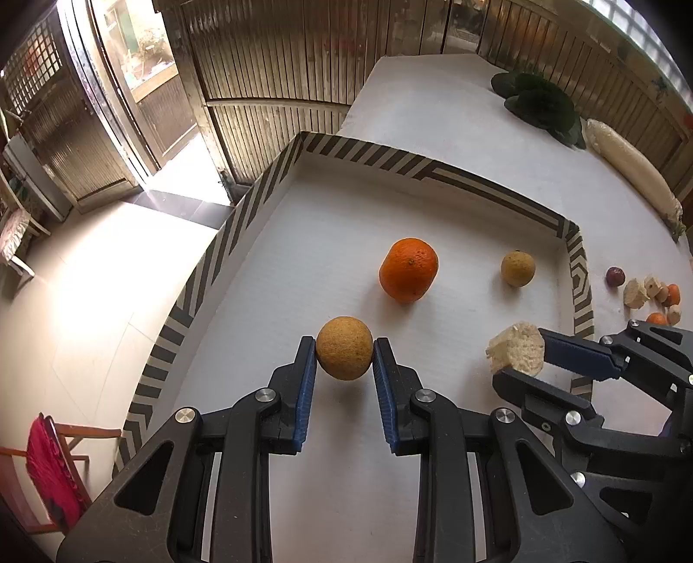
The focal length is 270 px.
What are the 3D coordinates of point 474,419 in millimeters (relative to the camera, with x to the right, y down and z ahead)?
(42, 44, 70)

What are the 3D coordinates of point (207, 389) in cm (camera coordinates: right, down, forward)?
(-7.5, 5.9, 12.6)

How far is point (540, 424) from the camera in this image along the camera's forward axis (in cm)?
7.6

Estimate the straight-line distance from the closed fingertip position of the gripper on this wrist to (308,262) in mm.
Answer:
60

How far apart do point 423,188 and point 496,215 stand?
0.189ft

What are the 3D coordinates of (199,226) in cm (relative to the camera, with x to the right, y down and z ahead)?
(-71.3, -28.0, 117.4)

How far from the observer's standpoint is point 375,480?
0.353ft

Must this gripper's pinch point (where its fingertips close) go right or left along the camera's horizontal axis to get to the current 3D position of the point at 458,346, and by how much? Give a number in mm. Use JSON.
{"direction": "right", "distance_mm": 66}

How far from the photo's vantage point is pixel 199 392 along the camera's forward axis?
0.408 feet

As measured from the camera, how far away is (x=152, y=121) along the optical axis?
1.140m

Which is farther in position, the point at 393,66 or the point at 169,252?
the point at 169,252

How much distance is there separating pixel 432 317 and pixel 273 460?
4.64 inches

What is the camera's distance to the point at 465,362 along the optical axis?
134 millimetres

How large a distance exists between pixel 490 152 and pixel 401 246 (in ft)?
0.631

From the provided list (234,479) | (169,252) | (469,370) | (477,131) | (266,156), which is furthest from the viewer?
(169,252)

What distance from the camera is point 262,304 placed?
5.84 inches

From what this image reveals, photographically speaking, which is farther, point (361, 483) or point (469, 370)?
point (469, 370)

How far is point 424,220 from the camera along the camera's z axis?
0.573ft

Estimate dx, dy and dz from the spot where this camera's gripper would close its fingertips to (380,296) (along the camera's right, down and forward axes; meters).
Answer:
(0.022, -0.027, 0.021)

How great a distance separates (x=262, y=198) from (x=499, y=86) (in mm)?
427

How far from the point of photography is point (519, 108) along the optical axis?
0.274 m

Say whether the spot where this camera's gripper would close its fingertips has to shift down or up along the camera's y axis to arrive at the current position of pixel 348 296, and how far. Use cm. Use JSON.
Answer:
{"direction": "up", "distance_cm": 2.7}

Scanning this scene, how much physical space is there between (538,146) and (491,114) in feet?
0.248

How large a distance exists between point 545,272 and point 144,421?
10.80 inches

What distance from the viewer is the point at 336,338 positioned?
0.108 m

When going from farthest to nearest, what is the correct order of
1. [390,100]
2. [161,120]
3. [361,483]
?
[161,120] > [390,100] > [361,483]

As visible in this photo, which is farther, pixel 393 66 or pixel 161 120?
pixel 161 120
